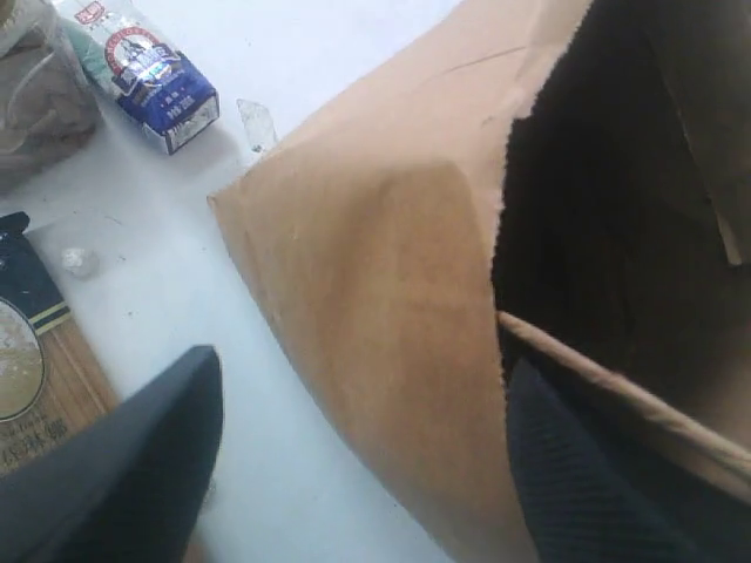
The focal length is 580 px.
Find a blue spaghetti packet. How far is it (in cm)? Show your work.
Location: (126, 55)
Opposite edges: (104, 91), (161, 35)
Size in pixels = √((161 - 104)² + (91 - 35)²) = 80 px
Actual size ≈ 4.9 cm
Depth = focal length · actual size / size in pixels = 580 · 4.9 / 80 = 35.5 cm
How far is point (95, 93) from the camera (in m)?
0.386
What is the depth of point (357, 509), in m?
0.376
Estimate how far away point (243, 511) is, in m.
0.359
